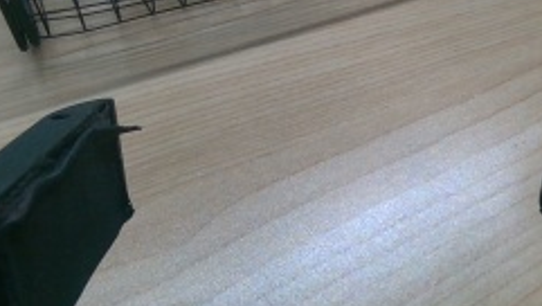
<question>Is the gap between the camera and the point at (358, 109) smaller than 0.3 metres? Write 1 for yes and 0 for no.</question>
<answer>1</answer>
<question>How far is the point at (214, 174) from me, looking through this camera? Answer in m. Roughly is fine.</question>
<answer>It's roughly 0.16 metres from the lens.</answer>
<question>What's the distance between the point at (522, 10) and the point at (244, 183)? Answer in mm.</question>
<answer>About 157 millimetres.</answer>
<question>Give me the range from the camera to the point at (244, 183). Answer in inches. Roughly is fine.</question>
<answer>It's about 6 inches away.</answer>
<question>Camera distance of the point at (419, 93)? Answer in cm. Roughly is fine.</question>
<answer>The point at (419, 93) sits about 19 centimetres away.</answer>
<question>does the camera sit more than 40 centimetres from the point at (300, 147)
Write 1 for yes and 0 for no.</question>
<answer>0</answer>
